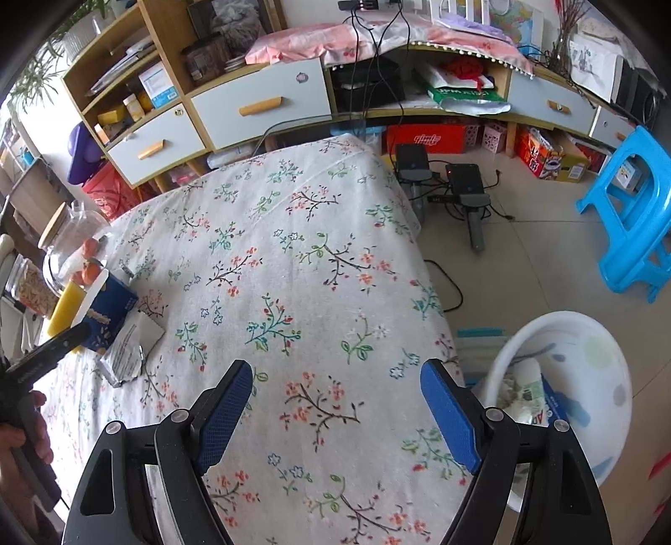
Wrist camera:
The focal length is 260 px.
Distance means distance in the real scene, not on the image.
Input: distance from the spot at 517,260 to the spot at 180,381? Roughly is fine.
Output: 70 cm.
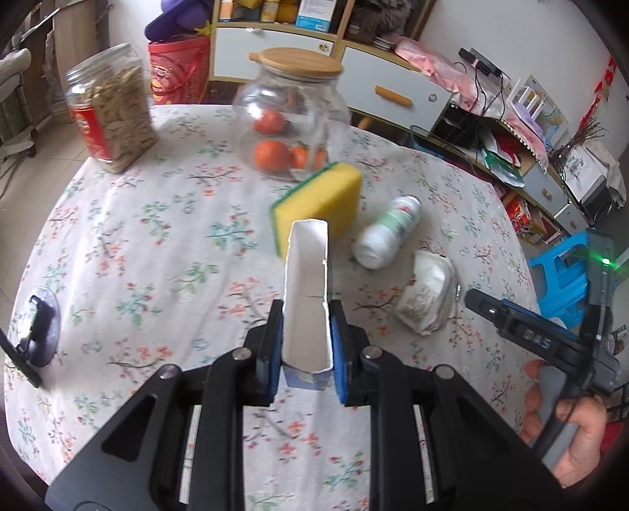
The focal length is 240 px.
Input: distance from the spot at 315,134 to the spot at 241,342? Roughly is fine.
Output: 17 cm.
